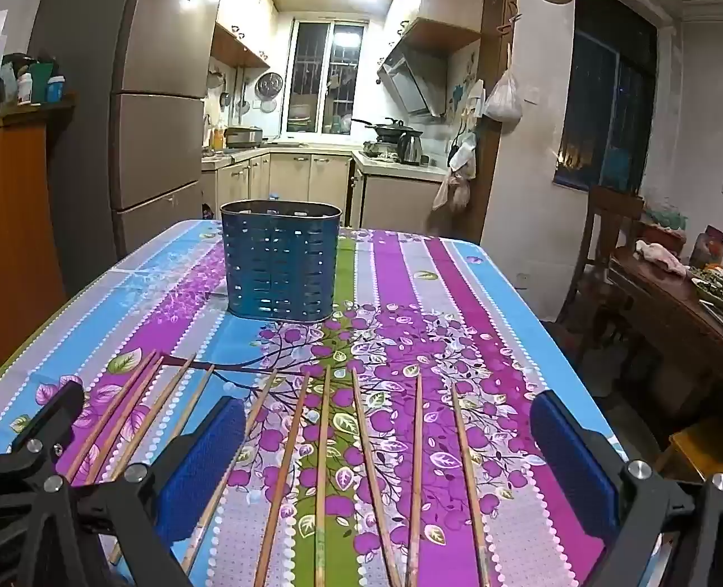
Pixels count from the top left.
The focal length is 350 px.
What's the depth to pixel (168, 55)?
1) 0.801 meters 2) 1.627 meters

1

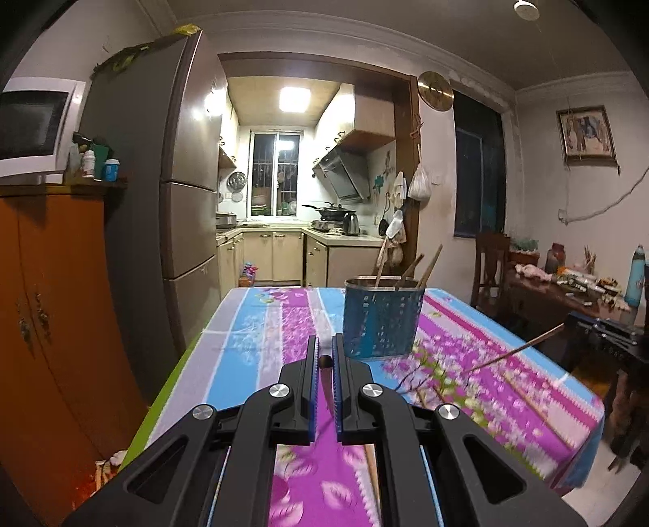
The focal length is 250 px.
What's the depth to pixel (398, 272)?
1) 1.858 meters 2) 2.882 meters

1

